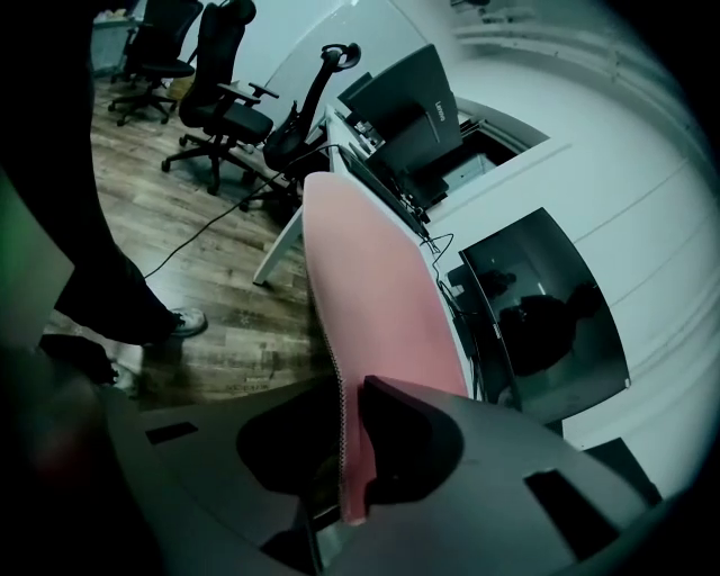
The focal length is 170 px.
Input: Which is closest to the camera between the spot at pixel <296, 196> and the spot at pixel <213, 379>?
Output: The spot at pixel <213, 379>.
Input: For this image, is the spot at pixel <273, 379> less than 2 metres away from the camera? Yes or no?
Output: Yes.
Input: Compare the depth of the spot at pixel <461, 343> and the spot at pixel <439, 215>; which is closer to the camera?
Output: The spot at pixel <461, 343>.
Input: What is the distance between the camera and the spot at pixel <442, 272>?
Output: 0.719 metres.
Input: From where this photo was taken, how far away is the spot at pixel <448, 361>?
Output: 0.278 metres.
